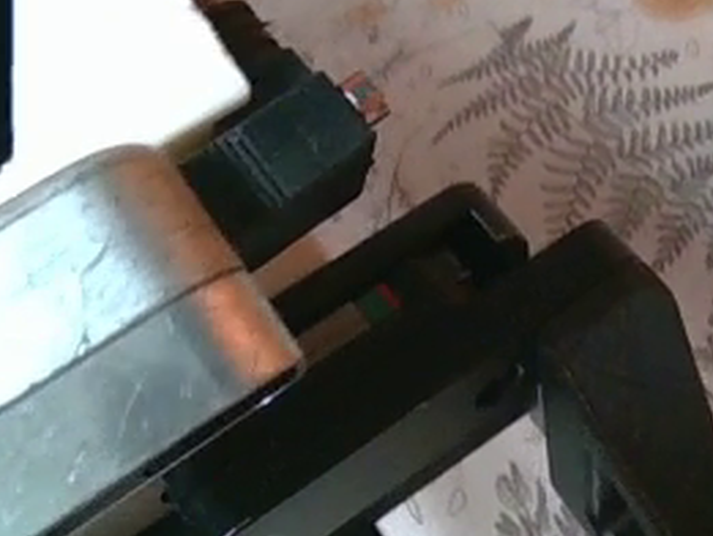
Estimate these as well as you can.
Tell me how far it is between point 460,9 and point 222,482. Answer in centimetres. Just the number.
34
Tell me the distance from the viewpoint to point 700,39. Answer in centimetres. Just the number.
40
Which is farther from the spot the photo was taken from, point 222,482 or point 271,58?
point 222,482
Check whether the distance from the camera to point 28,351 is below 4 cm. True or false?
False
Next: point 460,9 or point 695,474, which is closer to the camera?
point 695,474
At what distance from the camera does point 178,135 appear, in centimetres? Just the number.
10
How far apart, point to point, are point 695,474 and point 178,135, in centimetres? Just the number.
8
